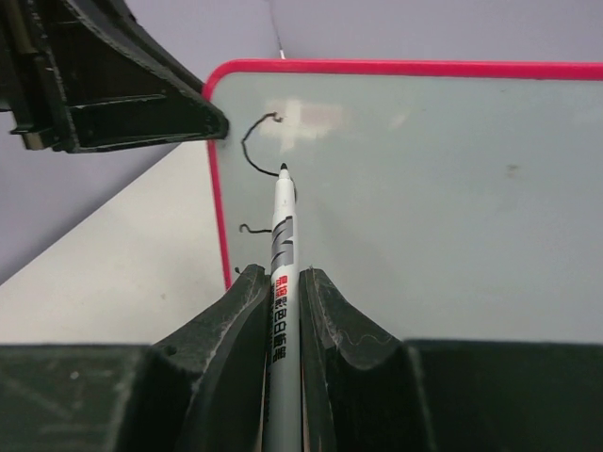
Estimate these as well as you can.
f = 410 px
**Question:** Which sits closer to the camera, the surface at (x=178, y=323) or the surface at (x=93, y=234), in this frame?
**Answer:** The surface at (x=178, y=323).

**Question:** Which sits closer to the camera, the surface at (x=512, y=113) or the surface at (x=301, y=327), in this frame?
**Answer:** The surface at (x=301, y=327).

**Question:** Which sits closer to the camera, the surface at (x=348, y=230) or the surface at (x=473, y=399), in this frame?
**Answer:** The surface at (x=473, y=399).

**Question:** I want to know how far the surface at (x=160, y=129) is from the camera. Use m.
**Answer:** 0.219 meters.

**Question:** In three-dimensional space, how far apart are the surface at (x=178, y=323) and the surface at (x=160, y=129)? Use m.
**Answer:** 0.293 meters.

